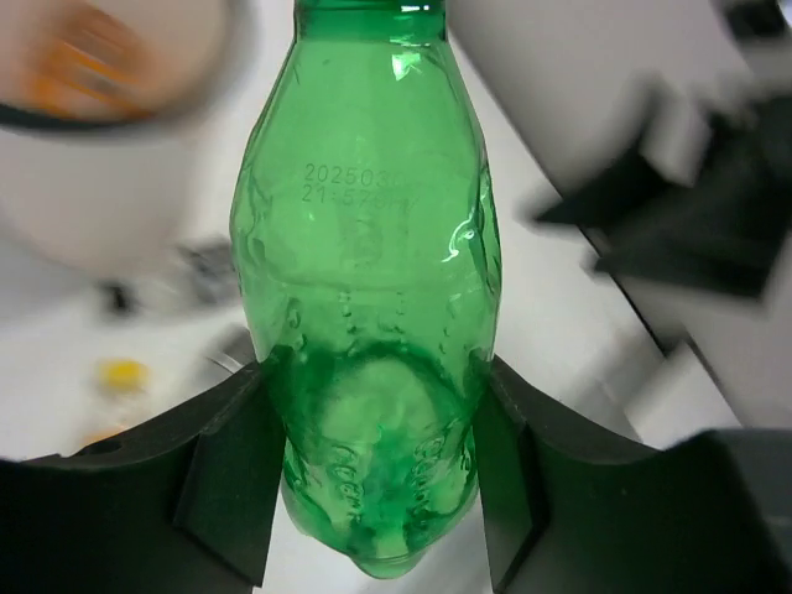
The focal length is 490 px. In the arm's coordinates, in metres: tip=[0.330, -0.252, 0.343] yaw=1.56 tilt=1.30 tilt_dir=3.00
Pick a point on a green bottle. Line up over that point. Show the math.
Green bottle: pixel (369, 236)
Spot straight below the gripper: (380, 356)
Gap right in the picture: about -0.026 m
Gap up in the picture: about 0.006 m
Picture right, in the arm's axes = (cos(yaw), sin(yaw)) = (cos(1.56), sin(1.56)) = (0.011, 1.000)
Picture up, in the arm's axes = (-sin(yaw), cos(yaw)) = (-1.000, 0.011)
Move = gap right * picture right + gap up * picture up = -0.026 * (0.011, 1.000) + 0.006 * (-1.000, 0.011) = (-0.006, -0.026) m
New position = tip + move = (0.330, -0.252) + (-0.006, -0.026) = (0.324, -0.278) m
Distance to move = sqrt((-0.006)^2 + (-0.026)^2) = 0.027 m
Lined up before the move (within 0.02 m)? 0.027 >= 0.02, so no
